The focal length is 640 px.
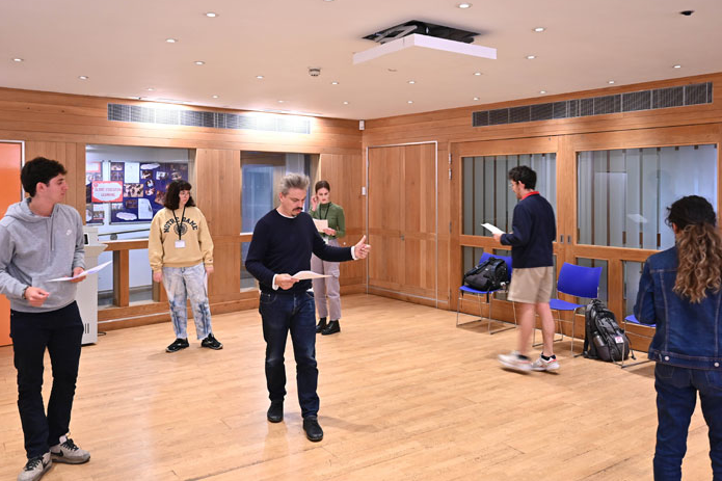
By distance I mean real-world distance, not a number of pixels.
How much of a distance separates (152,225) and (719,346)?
534 centimetres

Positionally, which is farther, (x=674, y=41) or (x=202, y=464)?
(x=674, y=41)

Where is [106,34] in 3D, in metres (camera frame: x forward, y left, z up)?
(4.68, 1.85, 1.50)

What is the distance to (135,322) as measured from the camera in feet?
26.2

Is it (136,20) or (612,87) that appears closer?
(136,20)

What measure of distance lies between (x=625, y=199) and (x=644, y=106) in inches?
39.3

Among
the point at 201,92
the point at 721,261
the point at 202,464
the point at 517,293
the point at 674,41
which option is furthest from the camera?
the point at 201,92

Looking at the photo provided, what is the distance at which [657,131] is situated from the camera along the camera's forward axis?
6525 mm

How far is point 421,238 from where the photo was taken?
9339 millimetres

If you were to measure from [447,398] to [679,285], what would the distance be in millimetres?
2762

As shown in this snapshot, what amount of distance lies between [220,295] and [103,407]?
3.94 meters

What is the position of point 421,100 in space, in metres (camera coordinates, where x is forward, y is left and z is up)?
(7.93, -0.75, 1.74)

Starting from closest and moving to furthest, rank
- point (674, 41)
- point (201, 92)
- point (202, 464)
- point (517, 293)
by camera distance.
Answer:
point (202, 464) < point (674, 41) < point (517, 293) < point (201, 92)

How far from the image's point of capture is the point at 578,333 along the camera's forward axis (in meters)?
7.28

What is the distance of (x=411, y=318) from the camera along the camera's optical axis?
8.38 m

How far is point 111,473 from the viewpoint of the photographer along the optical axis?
3720 millimetres

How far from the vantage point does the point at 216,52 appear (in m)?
5.26

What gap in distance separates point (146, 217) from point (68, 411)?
4.81 m

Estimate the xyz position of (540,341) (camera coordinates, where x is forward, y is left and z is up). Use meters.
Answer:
(7.07, -1.99, -1.12)

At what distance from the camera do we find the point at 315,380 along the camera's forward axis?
4.37 m

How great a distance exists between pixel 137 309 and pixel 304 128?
3513 millimetres

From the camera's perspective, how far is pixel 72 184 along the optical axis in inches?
292

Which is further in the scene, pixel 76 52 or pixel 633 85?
pixel 633 85
